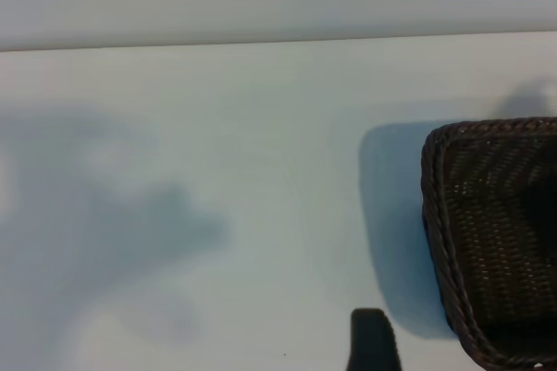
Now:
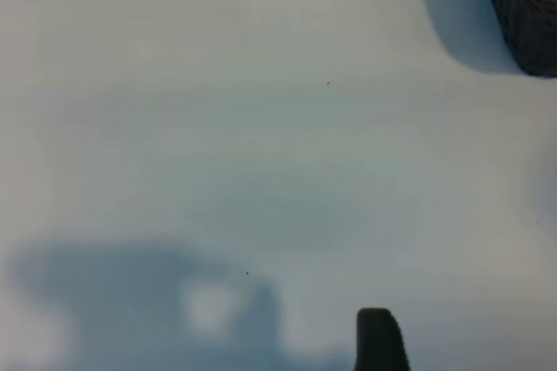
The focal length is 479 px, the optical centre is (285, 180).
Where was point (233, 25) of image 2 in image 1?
[196, 268]
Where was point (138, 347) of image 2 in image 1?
out of view
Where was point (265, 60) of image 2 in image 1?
[226, 314]
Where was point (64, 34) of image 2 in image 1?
[28, 289]
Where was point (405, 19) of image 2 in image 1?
[360, 253]
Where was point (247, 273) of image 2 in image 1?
out of view
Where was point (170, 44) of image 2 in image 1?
[134, 297]
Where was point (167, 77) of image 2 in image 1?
[131, 341]
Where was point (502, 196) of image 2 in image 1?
out of view
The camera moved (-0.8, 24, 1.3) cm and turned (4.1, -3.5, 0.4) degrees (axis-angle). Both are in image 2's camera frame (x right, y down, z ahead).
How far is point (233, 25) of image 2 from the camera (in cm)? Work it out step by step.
In image 1: (196, 268)
Lens distortion: small
Without the rotation = (196, 268) rotated by (-4.1, 3.5, -0.4) degrees = (226, 303)
Shift in y = 303 - 25 = 278 px
Pixels from centre = 303 - 180 = 123 px
Depth = (focal length * move down - pixels from centre * move ahead) / shift = (479 * 24 - 123 * 1.3) / 278 = (11496 - 159.9) / 278 = 11336.1 / 278 = 40.8 cm
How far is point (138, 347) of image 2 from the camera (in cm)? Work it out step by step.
In image 1: out of view, so can't triangulate
Depth ≈ 26.8 cm
